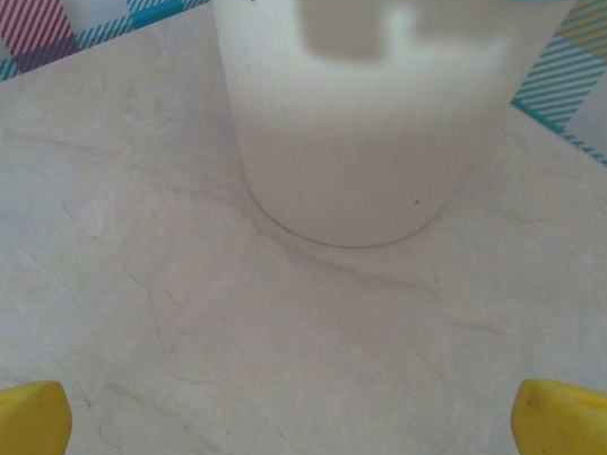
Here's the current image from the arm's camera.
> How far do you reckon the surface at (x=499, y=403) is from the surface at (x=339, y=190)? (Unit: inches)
8.2
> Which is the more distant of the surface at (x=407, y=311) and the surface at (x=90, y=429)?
surface at (x=407, y=311)
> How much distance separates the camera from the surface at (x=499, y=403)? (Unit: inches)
13.7
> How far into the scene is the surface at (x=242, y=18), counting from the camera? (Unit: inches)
9.3
